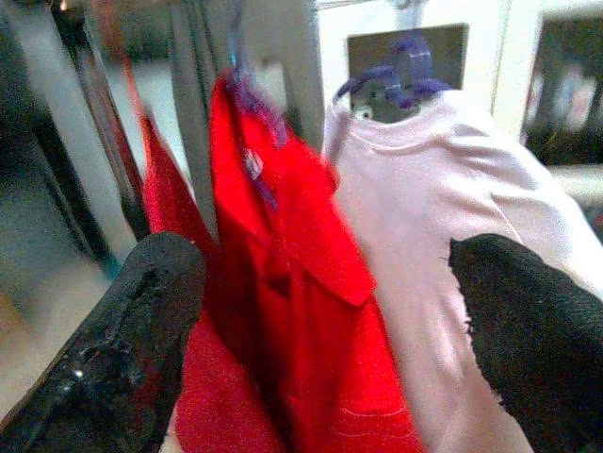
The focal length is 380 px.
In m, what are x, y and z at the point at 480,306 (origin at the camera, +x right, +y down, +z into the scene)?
(0.043, 0.021, 0.092)

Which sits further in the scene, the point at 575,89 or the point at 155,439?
the point at 575,89

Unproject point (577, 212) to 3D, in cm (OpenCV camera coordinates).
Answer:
(12.9, -0.4, 17.9)

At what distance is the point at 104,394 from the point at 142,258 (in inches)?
1.11

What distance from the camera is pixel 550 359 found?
67 mm

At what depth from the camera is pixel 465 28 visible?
70.2 centimetres

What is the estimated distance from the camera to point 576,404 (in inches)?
2.54

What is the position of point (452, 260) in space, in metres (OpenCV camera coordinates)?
(0.044, 0.011, 0.110)

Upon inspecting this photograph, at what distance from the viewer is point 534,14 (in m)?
0.660

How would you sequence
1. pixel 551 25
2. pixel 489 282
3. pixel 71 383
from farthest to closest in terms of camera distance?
pixel 551 25 → pixel 489 282 → pixel 71 383

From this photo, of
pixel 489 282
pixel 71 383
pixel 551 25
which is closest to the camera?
pixel 71 383

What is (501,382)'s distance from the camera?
0.268 ft

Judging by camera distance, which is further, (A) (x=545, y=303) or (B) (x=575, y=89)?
(B) (x=575, y=89)

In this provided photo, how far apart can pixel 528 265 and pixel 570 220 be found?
126mm

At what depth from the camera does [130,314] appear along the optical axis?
0.065 m

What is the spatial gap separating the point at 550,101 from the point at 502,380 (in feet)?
2.828

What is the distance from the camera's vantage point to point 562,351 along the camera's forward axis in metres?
0.065

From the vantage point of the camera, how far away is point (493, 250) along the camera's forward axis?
0.285 ft

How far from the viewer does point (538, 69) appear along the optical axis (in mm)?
725

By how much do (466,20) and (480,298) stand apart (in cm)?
75.9

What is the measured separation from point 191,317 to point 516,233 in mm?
159

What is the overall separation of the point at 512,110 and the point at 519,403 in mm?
806

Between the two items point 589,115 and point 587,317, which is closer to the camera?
point 587,317
